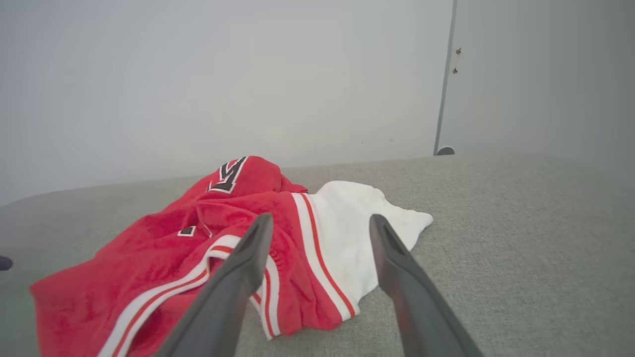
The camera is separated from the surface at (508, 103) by 52cm.
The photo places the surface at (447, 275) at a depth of 18cm.
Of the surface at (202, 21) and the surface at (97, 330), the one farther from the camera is the surface at (202, 21).
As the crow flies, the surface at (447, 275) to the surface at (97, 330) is 23cm.
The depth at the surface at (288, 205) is 19cm.
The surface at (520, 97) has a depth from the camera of 51cm.
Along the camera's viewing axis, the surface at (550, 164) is 30cm out.
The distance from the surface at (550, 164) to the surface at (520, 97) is 29cm.
